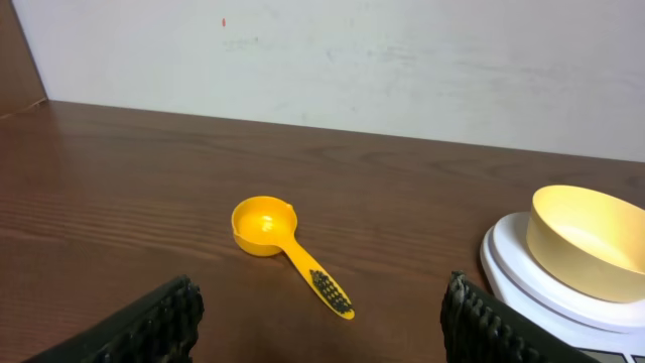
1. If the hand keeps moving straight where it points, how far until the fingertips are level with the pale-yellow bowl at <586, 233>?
about 19.7 centimeters
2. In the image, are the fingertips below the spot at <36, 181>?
yes
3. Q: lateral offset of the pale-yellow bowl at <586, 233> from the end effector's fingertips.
right 26.0 centimeters
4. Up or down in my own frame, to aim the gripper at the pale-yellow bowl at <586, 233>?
down
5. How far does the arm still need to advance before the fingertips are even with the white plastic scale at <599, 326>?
about 10.8 centimeters
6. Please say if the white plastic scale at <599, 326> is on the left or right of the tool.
right
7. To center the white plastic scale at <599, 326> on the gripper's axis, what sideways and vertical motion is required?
right 21.5 centimeters; down 14.1 centimeters
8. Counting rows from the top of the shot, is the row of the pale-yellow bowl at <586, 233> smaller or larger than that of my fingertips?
smaller
